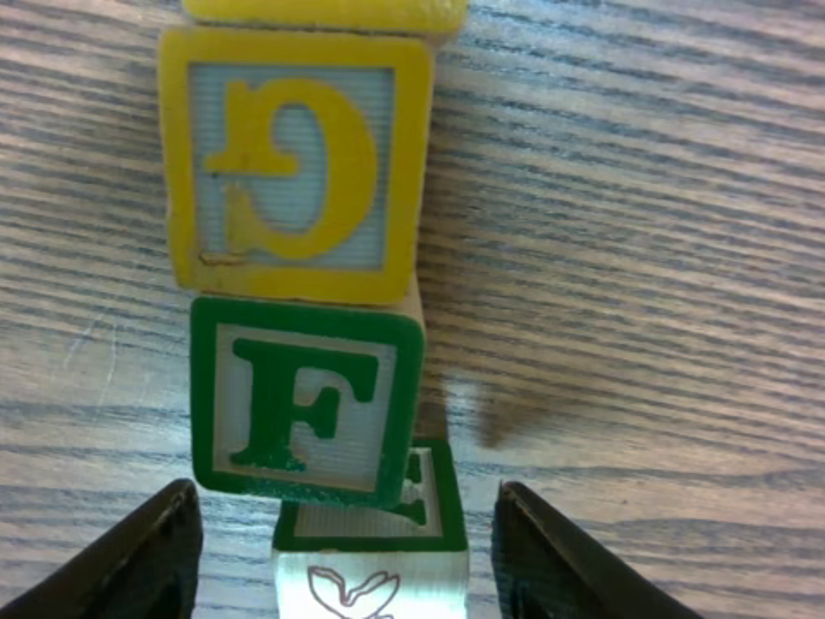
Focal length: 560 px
**Question:** Swinging the camera right or left would put the yellow block at x=251, y=255 closer to the centre of view. Which is it?
**Answer:** Left

**Question:** If the yellow block at x=251, y=255 were dragged vertically to the bottom of the photo, would the bottom-right quarter contain it?
**Answer:** No

